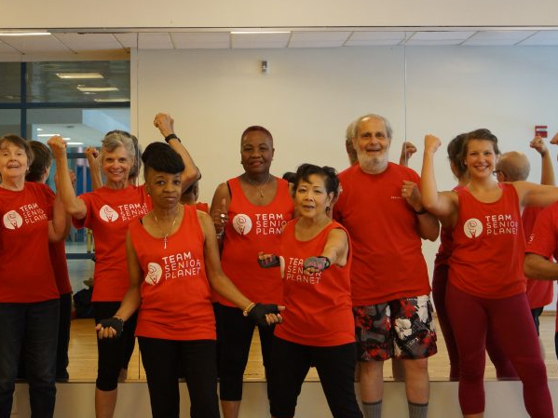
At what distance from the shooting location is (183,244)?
294 cm

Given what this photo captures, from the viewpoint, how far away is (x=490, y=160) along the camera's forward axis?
11.8 ft

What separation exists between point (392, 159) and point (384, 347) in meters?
1.09

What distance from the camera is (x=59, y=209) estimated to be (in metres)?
3.54

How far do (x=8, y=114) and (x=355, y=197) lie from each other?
1955mm

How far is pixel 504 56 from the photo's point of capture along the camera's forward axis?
4134mm

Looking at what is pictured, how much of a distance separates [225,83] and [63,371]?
73.5 inches

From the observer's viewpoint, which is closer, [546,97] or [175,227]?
[175,227]

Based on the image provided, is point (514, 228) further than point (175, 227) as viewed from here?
Yes

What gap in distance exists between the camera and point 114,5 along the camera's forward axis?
13.1 ft

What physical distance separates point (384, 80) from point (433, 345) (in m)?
1.52

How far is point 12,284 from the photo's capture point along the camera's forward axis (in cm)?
343

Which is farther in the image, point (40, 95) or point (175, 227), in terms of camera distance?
point (40, 95)

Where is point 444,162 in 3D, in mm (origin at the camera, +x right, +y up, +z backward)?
(907, 255, -3960)

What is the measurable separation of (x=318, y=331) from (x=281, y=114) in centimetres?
146

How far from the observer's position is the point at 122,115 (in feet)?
13.0

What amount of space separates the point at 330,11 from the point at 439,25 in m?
0.63

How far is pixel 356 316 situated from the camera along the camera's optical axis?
3586 millimetres

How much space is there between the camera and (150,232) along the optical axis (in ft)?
9.76

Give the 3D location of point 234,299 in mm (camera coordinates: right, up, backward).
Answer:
(-184, -371, -2915)

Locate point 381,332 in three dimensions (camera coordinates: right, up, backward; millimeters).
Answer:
(507, -616, -3566)
